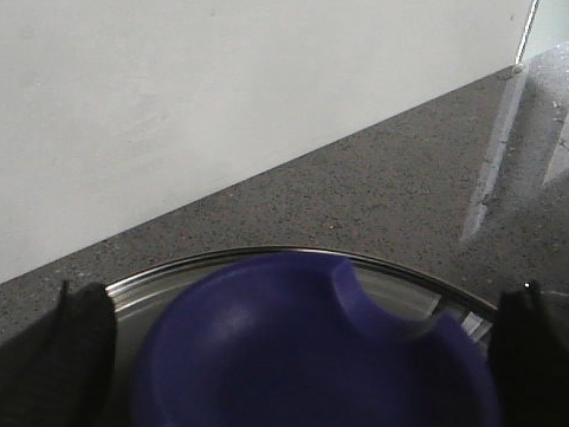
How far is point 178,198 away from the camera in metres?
0.43

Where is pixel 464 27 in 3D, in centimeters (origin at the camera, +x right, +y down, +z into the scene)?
(17.8, -18.4, 55.8)

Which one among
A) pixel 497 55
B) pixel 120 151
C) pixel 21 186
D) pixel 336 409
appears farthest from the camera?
pixel 497 55

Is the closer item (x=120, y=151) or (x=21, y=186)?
(x=21, y=186)

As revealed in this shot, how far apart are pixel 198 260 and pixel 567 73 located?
614mm

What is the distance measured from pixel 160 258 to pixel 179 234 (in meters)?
0.02

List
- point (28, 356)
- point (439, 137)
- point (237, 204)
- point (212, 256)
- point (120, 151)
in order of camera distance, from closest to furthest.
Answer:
1. point (28, 356)
2. point (212, 256)
3. point (120, 151)
4. point (237, 204)
5. point (439, 137)

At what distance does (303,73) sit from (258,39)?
0.06 meters

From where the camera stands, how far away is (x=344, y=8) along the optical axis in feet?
1.42

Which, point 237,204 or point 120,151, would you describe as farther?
point 237,204

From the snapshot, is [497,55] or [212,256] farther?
[497,55]

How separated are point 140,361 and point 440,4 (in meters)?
0.50

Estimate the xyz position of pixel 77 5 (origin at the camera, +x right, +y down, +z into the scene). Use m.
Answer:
(-0.110, -0.111, 0.307)

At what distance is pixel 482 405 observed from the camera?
0.09 m

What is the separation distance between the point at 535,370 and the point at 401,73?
47.2 centimetres

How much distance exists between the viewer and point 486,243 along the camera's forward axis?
420 mm

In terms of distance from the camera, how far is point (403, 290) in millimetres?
189

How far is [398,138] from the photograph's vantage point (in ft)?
1.69

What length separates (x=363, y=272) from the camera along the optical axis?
19.2 centimetres

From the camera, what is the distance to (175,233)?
406 millimetres

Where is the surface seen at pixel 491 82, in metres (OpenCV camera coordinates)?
(0.229, -0.145, 0.626)

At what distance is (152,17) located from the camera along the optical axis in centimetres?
33.7

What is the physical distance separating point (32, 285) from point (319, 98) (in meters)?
0.25
